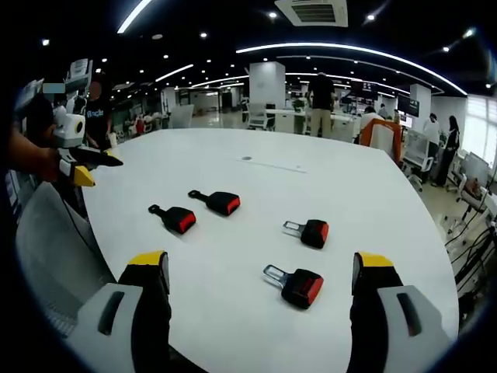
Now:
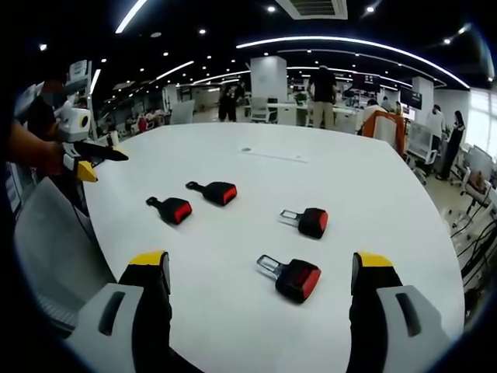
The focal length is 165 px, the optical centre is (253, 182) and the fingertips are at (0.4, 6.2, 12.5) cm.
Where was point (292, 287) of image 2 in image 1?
[298, 294]
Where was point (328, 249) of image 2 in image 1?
[329, 258]
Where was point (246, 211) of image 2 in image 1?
[250, 222]
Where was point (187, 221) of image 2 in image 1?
[191, 231]
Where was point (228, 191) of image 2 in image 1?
[232, 202]
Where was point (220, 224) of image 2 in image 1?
[224, 235]
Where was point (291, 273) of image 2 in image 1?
[296, 282]
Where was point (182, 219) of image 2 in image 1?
[186, 229]
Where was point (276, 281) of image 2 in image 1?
[282, 289]
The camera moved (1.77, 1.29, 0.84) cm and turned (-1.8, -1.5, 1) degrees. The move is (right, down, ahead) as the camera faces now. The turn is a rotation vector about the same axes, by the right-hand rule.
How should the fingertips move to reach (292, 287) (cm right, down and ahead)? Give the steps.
In image 1: (298, 294)
Lens distortion: too large to triangulate
Depth by eye ≈ 16.6 cm
Right of the camera ≈ 4.7 cm
Down from the camera ≈ 12.7 cm
Offset = (right, down, depth) − fingertips = (4.7, 12.7, 16.6) − (0.4, 6.2, 12.5) = (4.3, 6.5, 4.1) cm
If I closed now, would that point be between the fingertips? no
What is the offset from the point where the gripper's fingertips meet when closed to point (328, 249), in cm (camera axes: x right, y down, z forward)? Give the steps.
In image 1: (329, 258)
Lens distortion: too large to triangulate
Depth by eye ≈ 23.8 cm
Right of the camera ≈ 12.4 cm
Down from the camera ≈ 11.2 cm
Offset = (right, down, depth) − fingertips = (12.4, 11.2, 23.8) − (0.4, 6.2, 12.5) = (12.0, 5.0, 11.3) cm
If I closed now, would that point be between the fingertips? no
